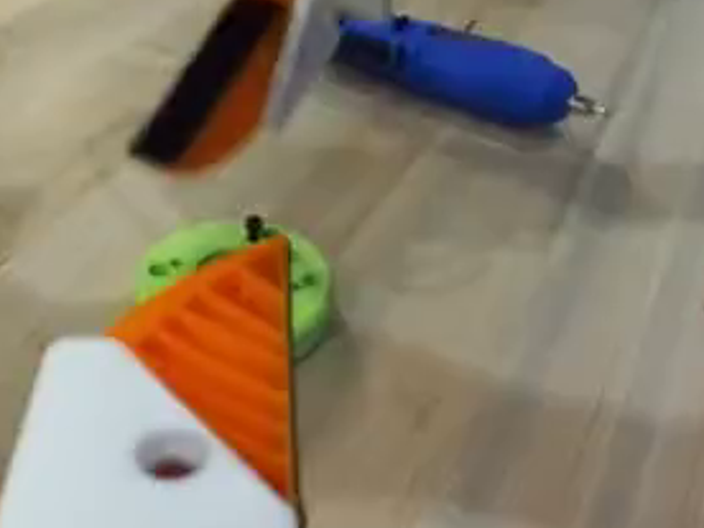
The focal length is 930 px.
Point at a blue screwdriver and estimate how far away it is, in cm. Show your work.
Pixel: (465, 67)
Edge pixels: (444, 106), (467, 30)
Size in the image = √((467 - 444)² + (106 - 30)²) = 79 px
Actual size ≈ 4.9 cm
Distance from the camera = focal length · actual size / size in the image = 930 · 4.9 / 79 = 57.7 cm
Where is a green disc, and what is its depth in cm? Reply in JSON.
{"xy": [312, 299], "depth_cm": 40.4}
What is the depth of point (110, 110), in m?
0.567
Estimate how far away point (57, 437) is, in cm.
11.4
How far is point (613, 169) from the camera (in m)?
0.544
